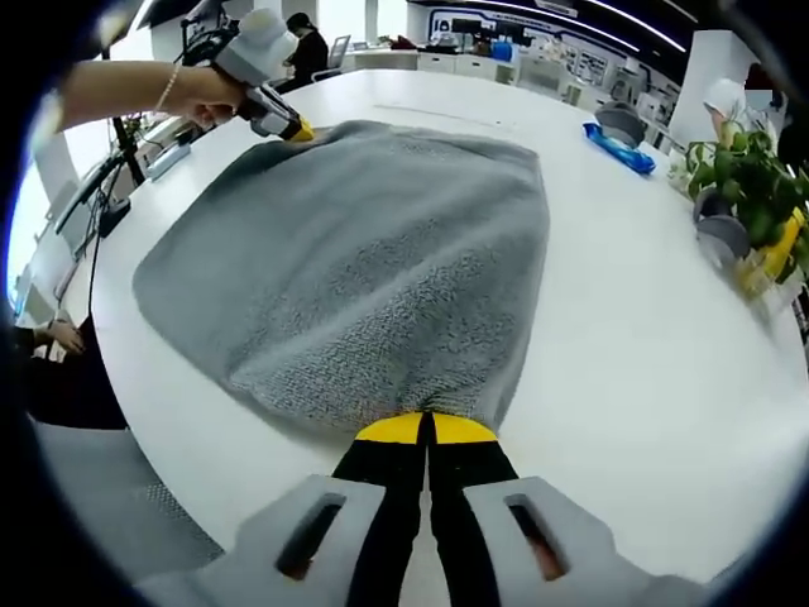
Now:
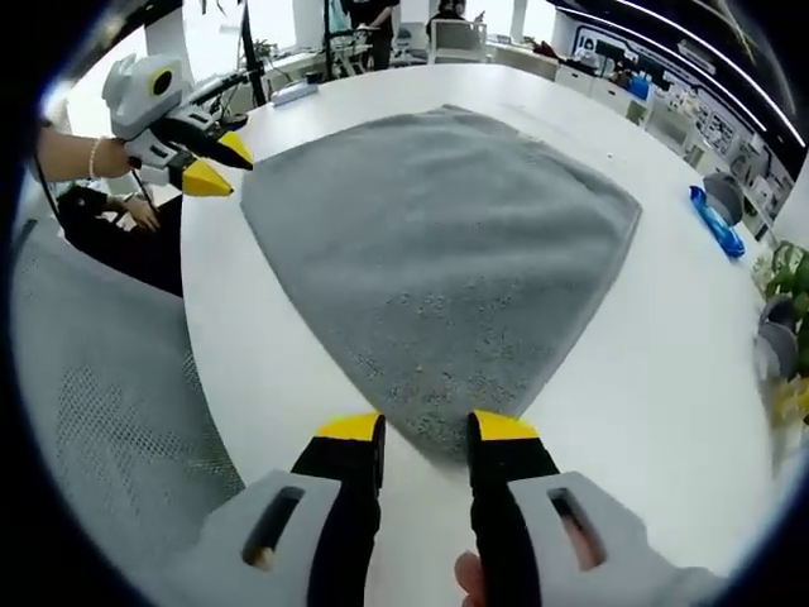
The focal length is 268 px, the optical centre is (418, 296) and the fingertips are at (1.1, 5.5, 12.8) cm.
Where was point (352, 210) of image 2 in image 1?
[256, 268]
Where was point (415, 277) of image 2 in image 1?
[355, 310]
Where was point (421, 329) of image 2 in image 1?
[384, 352]
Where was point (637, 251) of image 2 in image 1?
[556, 198]
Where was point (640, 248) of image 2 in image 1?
[558, 195]
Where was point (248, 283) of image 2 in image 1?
[181, 395]
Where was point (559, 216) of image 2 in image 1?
[473, 194]
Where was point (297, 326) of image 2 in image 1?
[247, 419]
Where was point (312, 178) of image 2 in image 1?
[207, 246]
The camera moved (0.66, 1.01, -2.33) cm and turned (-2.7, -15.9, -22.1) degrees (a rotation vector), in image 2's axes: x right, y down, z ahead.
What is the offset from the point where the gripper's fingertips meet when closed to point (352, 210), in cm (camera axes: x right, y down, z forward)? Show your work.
Match in image 1: (256, 268)
Lens distortion: too large to triangulate
Depth by eye ≈ 21.5 cm
Right of the camera ≈ -5.6 cm
Down from the camera ≈ -7.3 cm
From the fingertips = (right, down, depth) − fingertips = (-5.6, -7.3, 21.5) − (1.1, 5.5, 12.8) = (-6.7, -12.8, 8.7) cm
If I closed now, would that point be between the fingertips? no
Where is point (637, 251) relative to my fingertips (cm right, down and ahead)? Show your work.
Match in image 1: (556, 198)
Lens distortion: too large to triangulate
Depth by eye ≈ 20.1 cm
Right of the camera ≈ 22.3 cm
Down from the camera ≈ -4.6 cm
From the fingertips = (right, down, depth) − fingertips = (22.3, -4.6, 20.1) − (1.1, 5.5, 12.8) = (21.2, -10.1, 7.3) cm
If I closed now, would that point be between the fingertips? no
